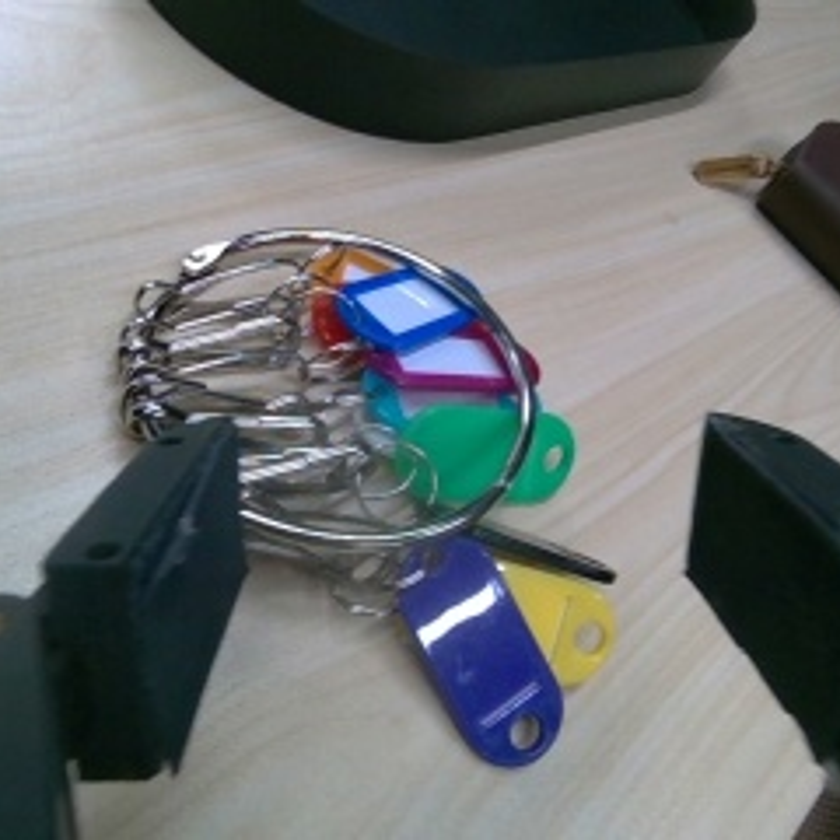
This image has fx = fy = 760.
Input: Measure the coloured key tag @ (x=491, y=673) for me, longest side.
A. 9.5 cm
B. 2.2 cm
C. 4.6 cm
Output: C
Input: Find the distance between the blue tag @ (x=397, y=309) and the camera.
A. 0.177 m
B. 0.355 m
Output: A
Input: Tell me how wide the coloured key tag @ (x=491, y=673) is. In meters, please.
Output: 0.021 m
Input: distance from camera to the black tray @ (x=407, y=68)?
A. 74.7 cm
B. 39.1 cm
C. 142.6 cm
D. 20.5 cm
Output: D
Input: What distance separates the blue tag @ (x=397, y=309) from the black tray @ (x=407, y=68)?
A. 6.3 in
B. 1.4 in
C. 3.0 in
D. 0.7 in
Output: C
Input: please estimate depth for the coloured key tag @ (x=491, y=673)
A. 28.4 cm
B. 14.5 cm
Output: B
